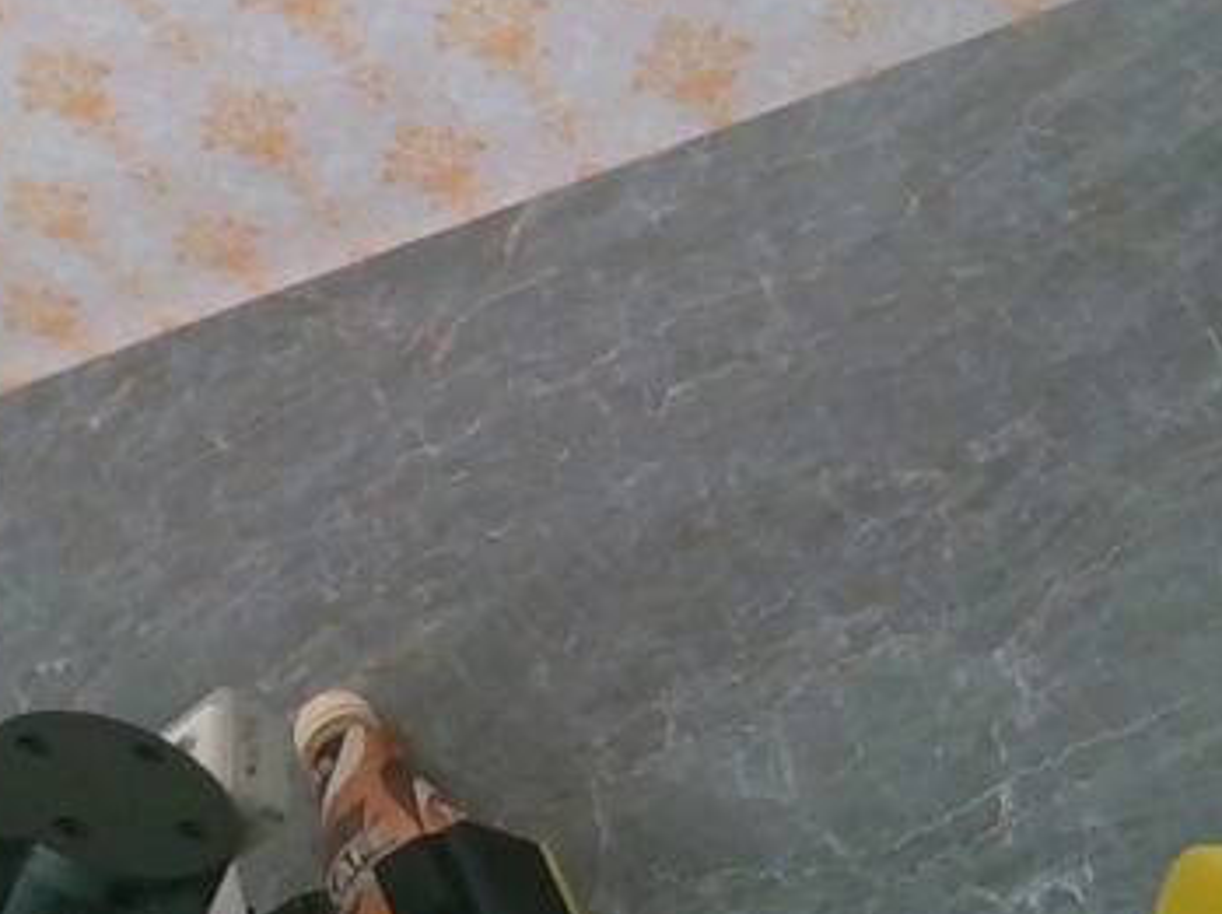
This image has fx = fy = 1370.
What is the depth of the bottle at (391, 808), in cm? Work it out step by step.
True span ≈ 4.3 cm
Edges: (324, 823), (443, 798)
Apparent span = √((443 − 324)² + (823 − 798)²) = 122 px
Distance = focal length × true span ÷ apparent span = 1370 × 4.3 ÷ 122 = 48.3 cm
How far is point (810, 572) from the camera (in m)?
0.49
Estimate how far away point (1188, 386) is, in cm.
45.2
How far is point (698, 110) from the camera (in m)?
0.65
